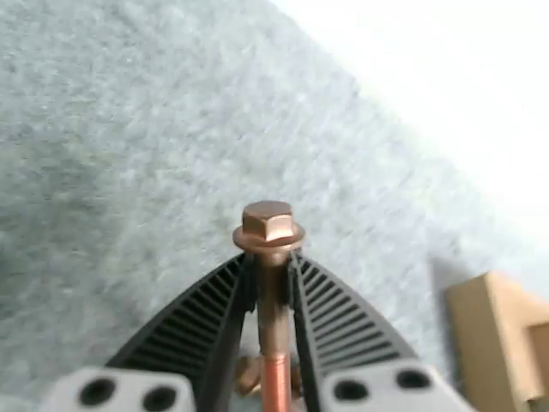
Prompt: Which one is closer to the lens, the bolt located at (270, 225) or the spot at pixel (511, 293), in this image?
[1] the spot at pixel (511, 293) [2] the bolt located at (270, 225)
Response: [2] the bolt located at (270, 225)

Prompt: What's the depth to the spot at pixel (264, 209)?
[1] 546 millimetres [2] 120 millimetres [3] 56 millimetres [4] 256 millimetres
Response: [2] 120 millimetres

Prompt: Which would the camera see as farther away: the spot at pixel (169, 197) or the spot at pixel (253, 184)?
[1] the spot at pixel (169, 197) [2] the spot at pixel (253, 184)
Response: [2] the spot at pixel (253, 184)

Prompt: how much behind the spot at pixel (207, 373) is the spot at pixel (339, 130)
[1] 275 millimetres [2] 435 millimetres [3] 174 millimetres [4] 689 millimetres
Response: [1] 275 millimetres

Prompt: How far does the camera sit from the spot at pixel (84, 396)?
[1] 72 millimetres [2] 116 millimetres
Response: [1] 72 millimetres

Prompt: Please estimate how far the spot at pixel (207, 373) lies from the bolt located at (270, 225).
[1] 46 millimetres [2] 31 millimetres
Response: [1] 46 millimetres

